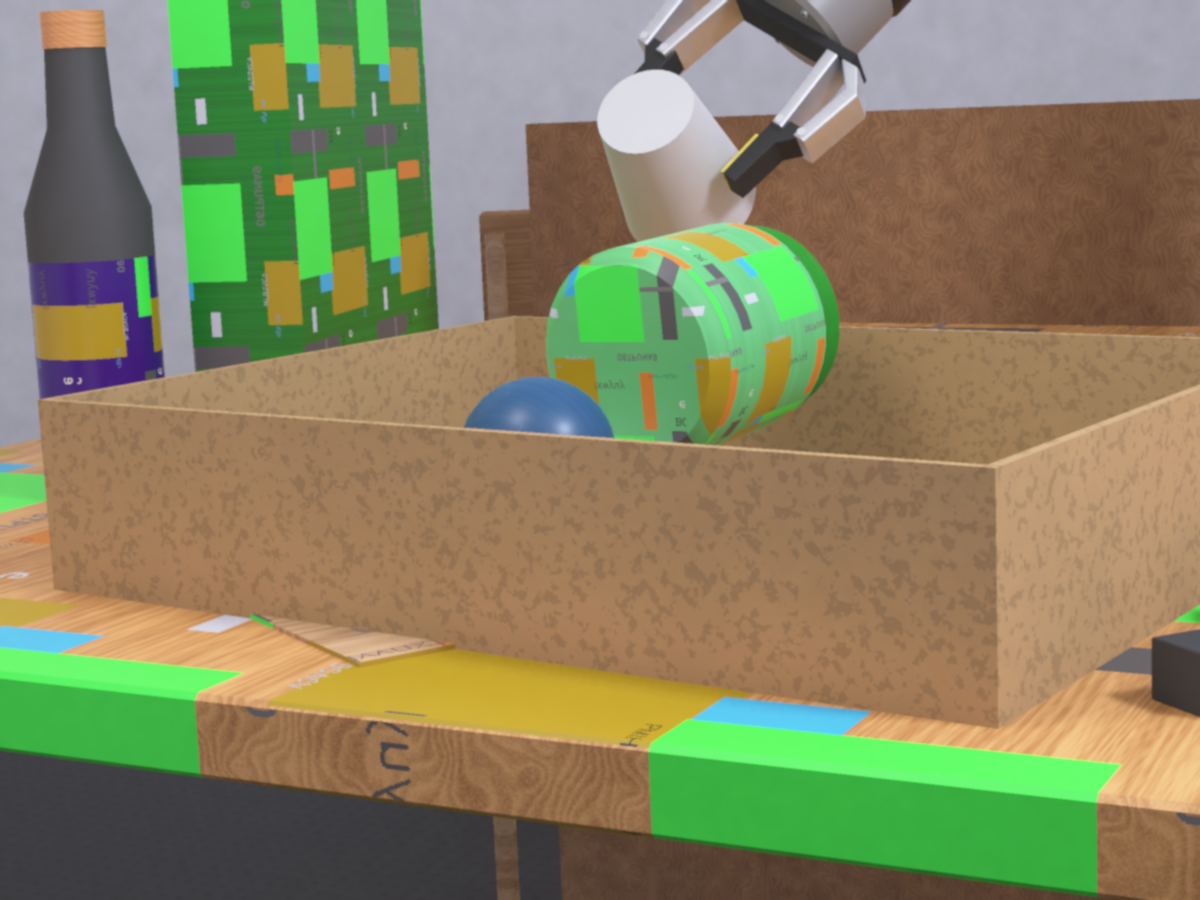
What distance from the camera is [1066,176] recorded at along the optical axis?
1.552 m

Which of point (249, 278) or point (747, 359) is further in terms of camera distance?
point (249, 278)

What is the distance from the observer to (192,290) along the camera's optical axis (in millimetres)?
1040

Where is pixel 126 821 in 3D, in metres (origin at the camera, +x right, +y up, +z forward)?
(-0.681, -0.535, 3.060)

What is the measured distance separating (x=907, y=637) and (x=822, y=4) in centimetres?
53.9

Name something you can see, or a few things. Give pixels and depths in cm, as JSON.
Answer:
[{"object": "cup", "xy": [667, 157], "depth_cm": 105.3}, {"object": "bottle", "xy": [88, 227], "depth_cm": 99.0}]

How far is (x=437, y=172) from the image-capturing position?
4.152 metres

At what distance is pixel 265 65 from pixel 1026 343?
1.258ft

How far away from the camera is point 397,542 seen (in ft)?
2.371

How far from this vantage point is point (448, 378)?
1015 mm

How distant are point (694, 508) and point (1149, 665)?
0.492 feet

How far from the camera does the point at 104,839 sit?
2.987 meters

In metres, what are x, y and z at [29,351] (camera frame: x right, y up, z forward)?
(-1.132, 0.195, 4.219)

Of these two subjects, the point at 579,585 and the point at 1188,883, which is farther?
the point at 579,585

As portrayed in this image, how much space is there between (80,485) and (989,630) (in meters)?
0.377

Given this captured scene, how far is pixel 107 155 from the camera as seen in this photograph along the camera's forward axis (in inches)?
39.34

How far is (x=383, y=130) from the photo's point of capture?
44.87 inches

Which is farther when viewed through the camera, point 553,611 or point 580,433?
point 580,433
